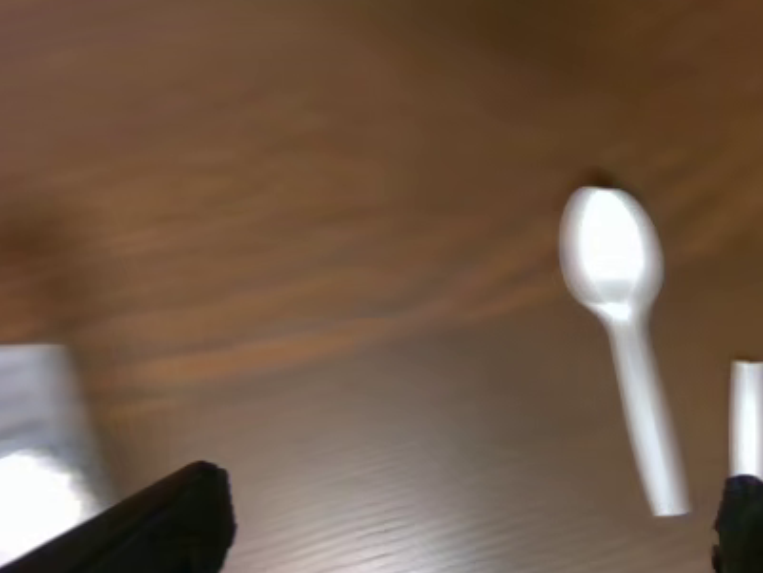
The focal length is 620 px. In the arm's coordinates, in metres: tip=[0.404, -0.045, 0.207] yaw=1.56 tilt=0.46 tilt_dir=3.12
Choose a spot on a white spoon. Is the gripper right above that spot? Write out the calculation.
White spoon: at (609, 238)
Going straight down, the gripper lands at: (469, 376)
Error right in the picture ~ 0.069 m
Error up in the picture ~ 0.069 m
Picture right, in the arm's axes = (cos(yaw), sin(yaw)) = (cos(1.56), sin(1.56)) = (0.011, 1.000)
Picture up, in the arm's axes = (-sin(yaw), cos(yaw)) = (-1.000, 0.011)
Move = error right * picture right + error up * picture up = 0.069 * (0.011, 1.000) + 0.069 * (-1.000, 0.011) = (-0.068, 0.070) m
Goal = tip + move = (0.404, -0.045) + (-0.068, 0.070) = (0.336, 0.025) m
Length of the move = sqrt((-0.068)**2 + 0.070**2) = 0.098 m
Lined up (within 0.02 m)? 0.098 >= 0.02, so no
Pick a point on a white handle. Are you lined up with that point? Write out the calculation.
White handle: at (659, 463)
Going straight down, the gripper lands at: (469, 376)
Error right in the picture ~ 0.096 m
Error up in the picture ~ -0.044 m
Picture right, in the arm's axes = (cos(yaw), sin(yaw)) = (cos(1.56), sin(1.56)) = (0.011, 1.000)
Picture up, in the arm's axes = (-sin(yaw), cos(yaw)) = (-1.000, 0.011)
Move = error right * picture right + error up * picture up = 0.096 * (0.011, 1.000) + (-0.044) * (-1.000, 0.011) = (0.045, 0.096) m
Goal = tip + move = (0.404, -0.045) + (0.045, 0.096) = (0.449, 0.051) m
Length of the move = sqrt(0.045**2 + 0.096**2) = 0.106 m
Lined up (within 0.02 m)? 0.106 >= 0.02, so no
